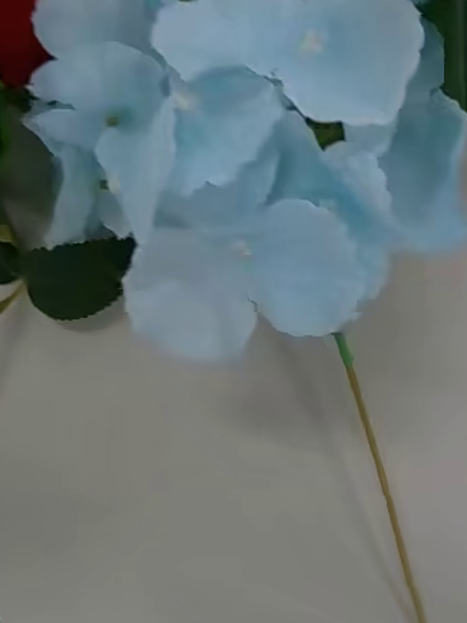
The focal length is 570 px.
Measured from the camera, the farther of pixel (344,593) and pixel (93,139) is pixel (344,593).
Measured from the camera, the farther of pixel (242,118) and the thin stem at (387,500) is the thin stem at (387,500).
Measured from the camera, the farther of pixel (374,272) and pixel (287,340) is pixel (287,340).
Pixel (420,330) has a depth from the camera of 9.0 inches.
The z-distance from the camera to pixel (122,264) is 8.7 inches.
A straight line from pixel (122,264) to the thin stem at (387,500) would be 5.6 inches long.
